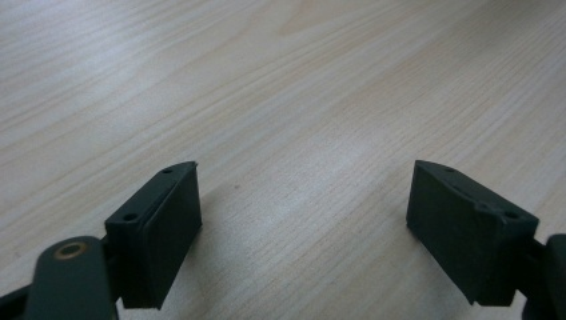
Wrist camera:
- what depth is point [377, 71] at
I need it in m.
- 0.148 metres
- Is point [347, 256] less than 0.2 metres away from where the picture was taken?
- yes
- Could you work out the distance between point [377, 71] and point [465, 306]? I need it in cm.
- 10.9 centimetres
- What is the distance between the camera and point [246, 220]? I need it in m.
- 0.110 metres
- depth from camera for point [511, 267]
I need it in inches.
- 2.5 inches
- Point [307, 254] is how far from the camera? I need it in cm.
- 10.5 centimetres
